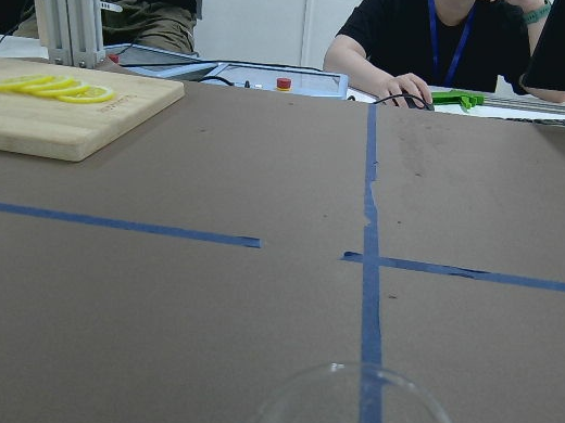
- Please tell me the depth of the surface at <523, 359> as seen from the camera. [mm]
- 244 mm
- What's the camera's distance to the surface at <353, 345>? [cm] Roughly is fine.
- 25 cm
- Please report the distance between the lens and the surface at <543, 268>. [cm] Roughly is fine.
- 32 cm
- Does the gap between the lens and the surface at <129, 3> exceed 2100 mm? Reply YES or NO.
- NO
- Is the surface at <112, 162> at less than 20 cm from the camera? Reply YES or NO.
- NO
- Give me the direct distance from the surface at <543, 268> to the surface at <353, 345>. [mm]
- 160 mm
